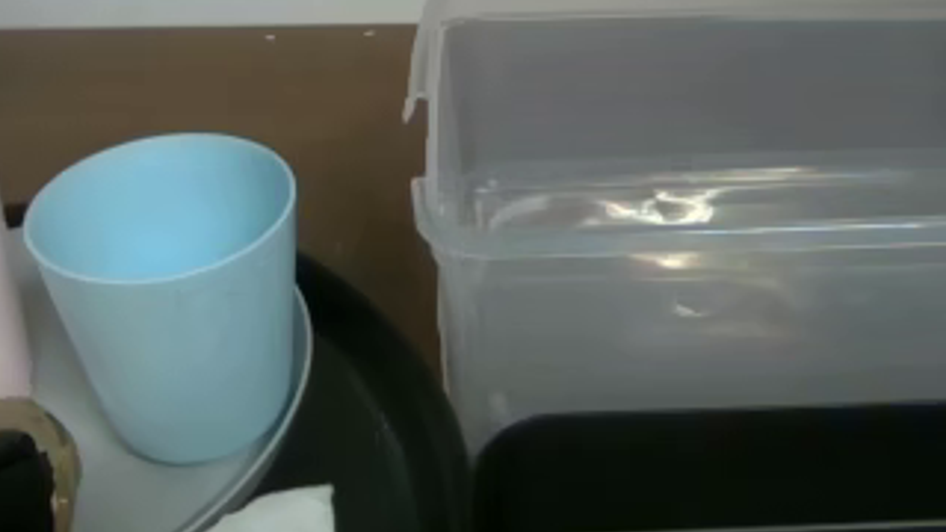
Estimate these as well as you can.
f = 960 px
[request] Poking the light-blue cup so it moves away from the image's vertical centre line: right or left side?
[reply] right
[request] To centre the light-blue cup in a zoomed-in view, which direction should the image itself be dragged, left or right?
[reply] right
